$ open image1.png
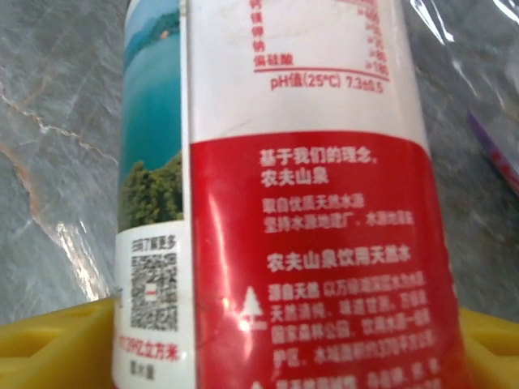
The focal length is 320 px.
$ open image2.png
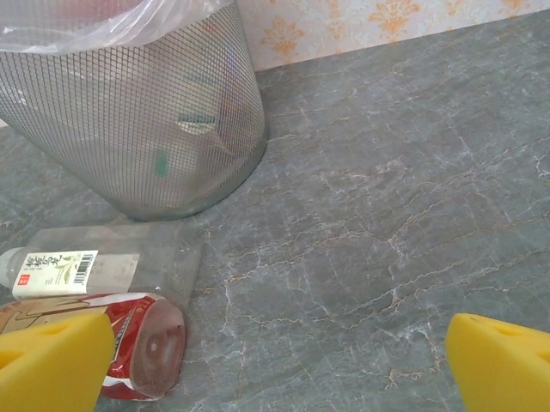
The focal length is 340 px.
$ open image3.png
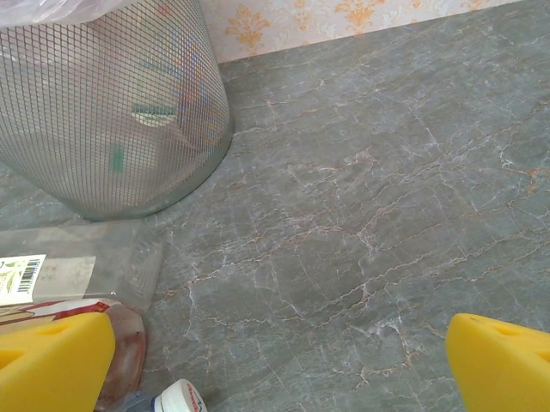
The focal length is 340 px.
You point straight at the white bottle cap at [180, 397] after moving 5.9 centimetres left and 11.8 centimetres down.
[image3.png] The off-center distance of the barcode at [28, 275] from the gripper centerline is 18.7 centimetres left.
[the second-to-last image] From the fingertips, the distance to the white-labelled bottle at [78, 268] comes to 24.9 centimetres.
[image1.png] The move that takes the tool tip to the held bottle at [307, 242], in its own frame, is 0.7 centimetres right, 4.1 centimetres up and 2.4 centimetres back.
